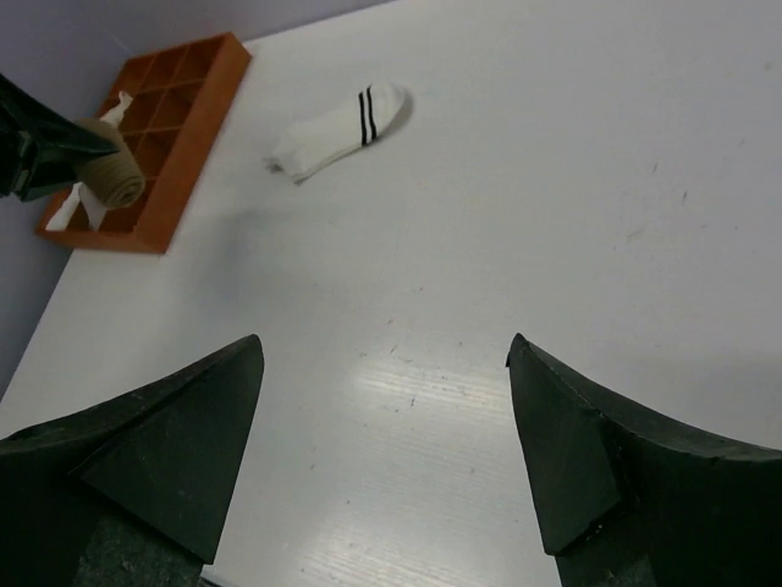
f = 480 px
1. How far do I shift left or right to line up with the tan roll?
To be in line with the tan roll, the fingertips should slide 277 mm left.
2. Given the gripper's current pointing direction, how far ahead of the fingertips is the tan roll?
Measured along the approach axis, the fingertips are short of the tan roll by 298 mm.
